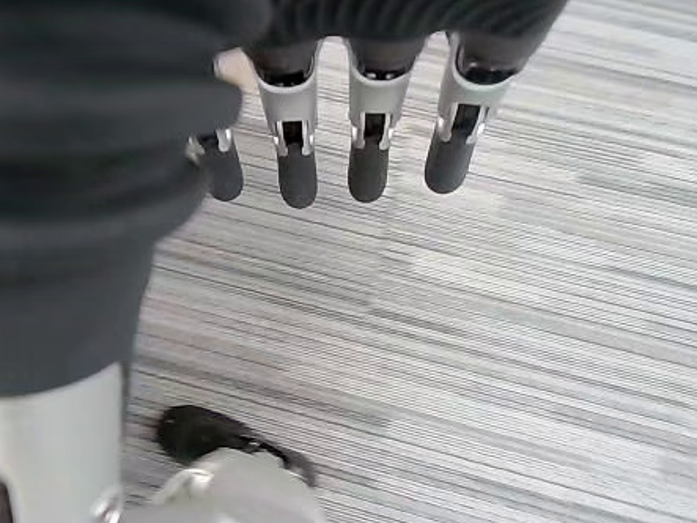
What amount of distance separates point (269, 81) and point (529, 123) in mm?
641

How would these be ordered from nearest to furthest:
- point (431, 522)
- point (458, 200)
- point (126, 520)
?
1. point (126, 520)
2. point (431, 522)
3. point (458, 200)

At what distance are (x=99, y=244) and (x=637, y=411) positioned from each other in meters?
0.647

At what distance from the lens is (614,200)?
694 millimetres

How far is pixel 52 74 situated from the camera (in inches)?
1.79

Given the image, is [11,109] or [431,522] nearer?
[11,109]

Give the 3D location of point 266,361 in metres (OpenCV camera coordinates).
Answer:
(-0.089, 0.109, 0.530)

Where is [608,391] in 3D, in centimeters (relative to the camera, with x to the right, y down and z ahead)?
(28.0, 14.5, 58.4)

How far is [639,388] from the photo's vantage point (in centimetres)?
59.1

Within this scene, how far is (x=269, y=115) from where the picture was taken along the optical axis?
0.164 m

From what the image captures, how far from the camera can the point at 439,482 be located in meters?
0.508

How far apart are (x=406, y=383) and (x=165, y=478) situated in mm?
275

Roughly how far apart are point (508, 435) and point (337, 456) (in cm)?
18.4

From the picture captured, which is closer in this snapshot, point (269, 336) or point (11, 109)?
point (11, 109)

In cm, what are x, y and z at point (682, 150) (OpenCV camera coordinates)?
(42.1, -13.6, 74.7)

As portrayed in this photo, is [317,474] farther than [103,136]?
Yes

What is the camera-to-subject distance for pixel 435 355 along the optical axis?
0.567m

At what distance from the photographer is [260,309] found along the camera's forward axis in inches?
21.80

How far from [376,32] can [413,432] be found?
0.492 meters

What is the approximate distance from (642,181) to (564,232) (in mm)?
135

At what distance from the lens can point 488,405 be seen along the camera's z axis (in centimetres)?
55.4

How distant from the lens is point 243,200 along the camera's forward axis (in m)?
0.611

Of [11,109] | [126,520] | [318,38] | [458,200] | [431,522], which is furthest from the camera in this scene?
[458,200]
